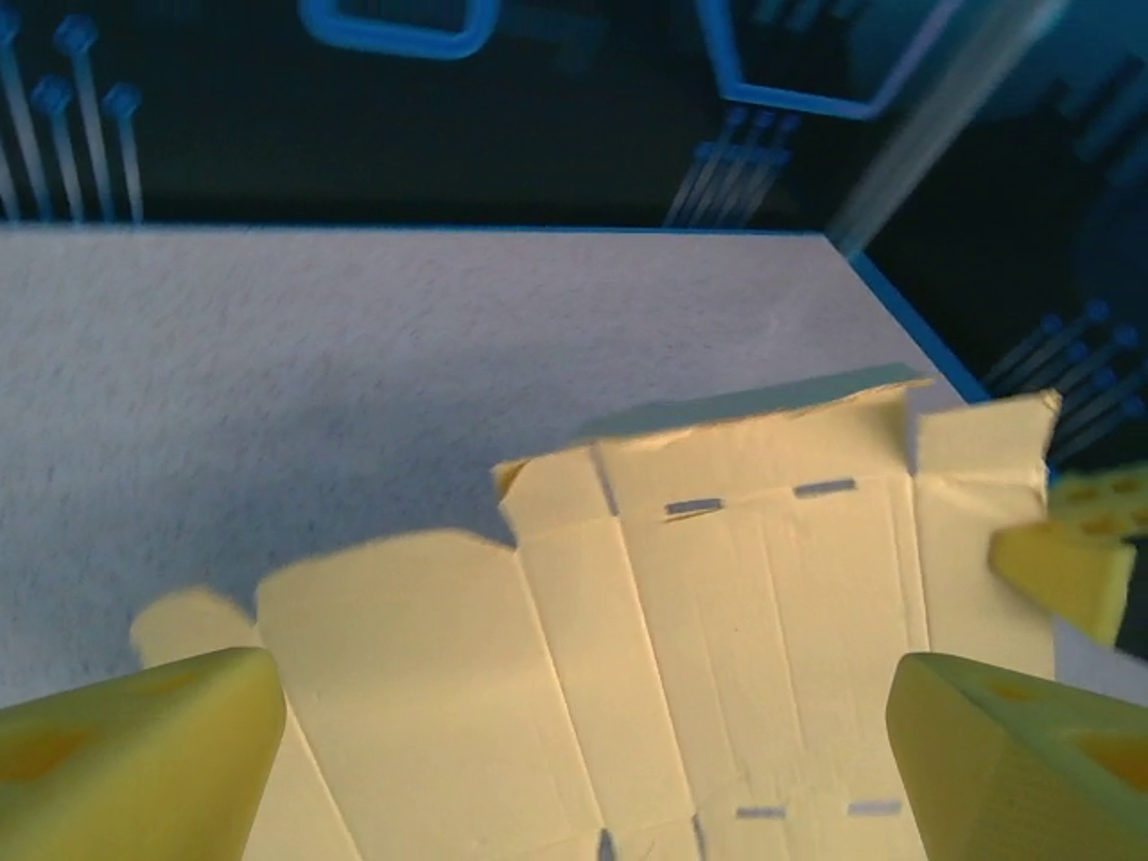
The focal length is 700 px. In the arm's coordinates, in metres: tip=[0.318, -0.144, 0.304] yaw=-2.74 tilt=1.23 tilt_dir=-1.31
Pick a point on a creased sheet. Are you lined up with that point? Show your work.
Creased sheet: at (718, 610)
Where the gripper would land if lowered vertically: below the picture
Error right in the picture ≈ 0.099 m
Error up in the picture ≈ 0.087 m
Picture right, in the arm's axes = (cos(yaw), sin(yaw)) = (cos(-2.74), sin(-2.74)) = (-0.920, -0.391)
Picture up, in the arm's axes = (-sin(yaw), cos(yaw)) = (0.391, -0.920)
Move = error right × picture right + error up × picture up = 0.099 × (-0.920, -0.391) + 0.087 × (0.391, -0.920) = (-0.057, -0.119) m
Goal = tip + move = (0.318, -0.144) + (-0.057, -0.119) = (0.261, -0.263) m
Distance to move = √((-0.057)² + (-0.119)²) = 0.132 m
Lined up (within 0.02 m)? 0.132 ≥ 0.02, so no
